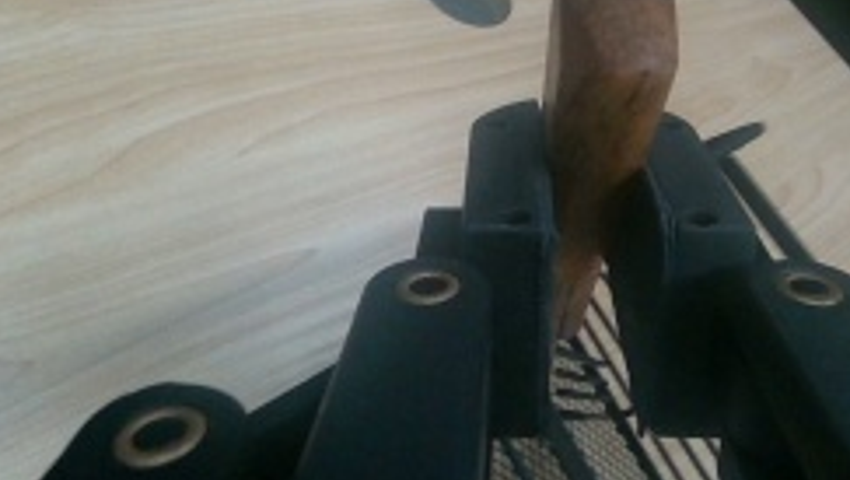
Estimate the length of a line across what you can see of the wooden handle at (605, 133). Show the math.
Real size: about 1.2 cm
Opposite edges: (548, 129), (652, 137)
Size in pixels = sqrt((652 - 548)^2 + (137 - 129)^2) = 104 px
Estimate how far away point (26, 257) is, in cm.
23.3
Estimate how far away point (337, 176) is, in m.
0.295
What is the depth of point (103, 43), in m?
0.287
